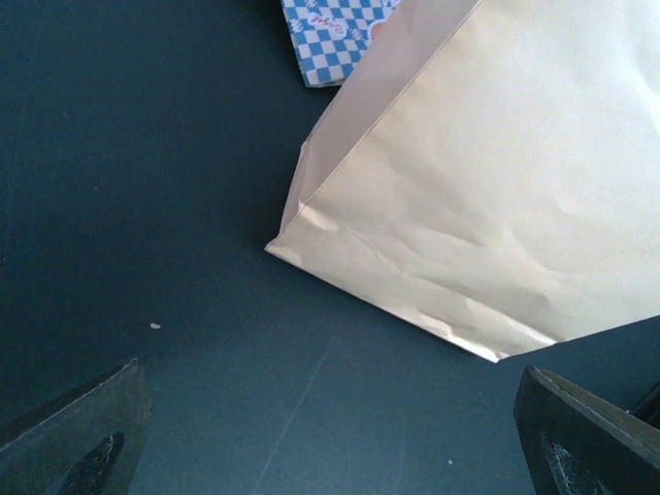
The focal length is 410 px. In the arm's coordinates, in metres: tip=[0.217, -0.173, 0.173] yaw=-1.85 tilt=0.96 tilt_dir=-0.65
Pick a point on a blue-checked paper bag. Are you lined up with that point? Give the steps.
Blue-checked paper bag: pixel (333, 31)
Spot straight below the gripper: (200, 412)
Error right in the image ≈ 0.065 m
Error up in the image ≈ 0.317 m
Image right, in the arm's axes = (cos(yaw), sin(yaw)) = (cos(-1.85), sin(-1.85)) = (-0.276, -0.961)
Image up, in the arm's axes = (-sin(yaw), cos(yaw)) = (0.961, -0.276)
Move = error right * image right + error up * image up = 0.065 * (-0.276, -0.961) + 0.317 * (0.961, -0.276) = (0.287, -0.150) m
Target = tip + move = (0.217, -0.173) + (0.287, -0.150) = (0.504, -0.323) m
Length of the move = sqrt(0.287^2 + (-0.150)^2) = 0.324 m
Lined up (within 0.02 m)? 0.324 >= 0.02, so no
